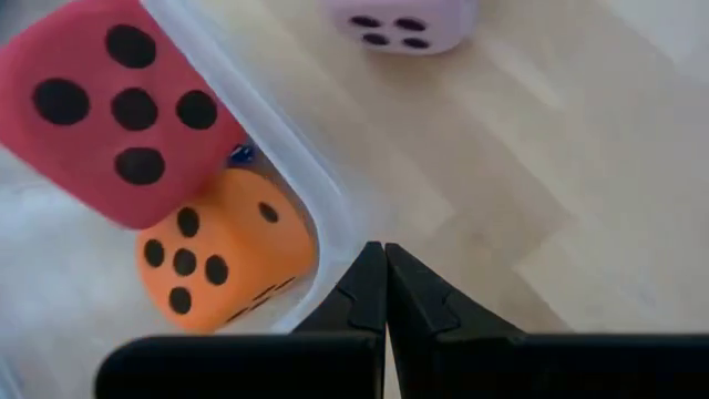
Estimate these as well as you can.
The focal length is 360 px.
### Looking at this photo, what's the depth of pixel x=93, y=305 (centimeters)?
35.5 cm

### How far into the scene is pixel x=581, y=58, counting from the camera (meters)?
0.214 m

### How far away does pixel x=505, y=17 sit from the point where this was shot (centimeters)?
22.9 cm

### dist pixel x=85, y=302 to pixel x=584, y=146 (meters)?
0.452 m

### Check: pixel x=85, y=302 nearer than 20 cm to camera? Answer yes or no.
no

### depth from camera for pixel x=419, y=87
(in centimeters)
24.8 cm

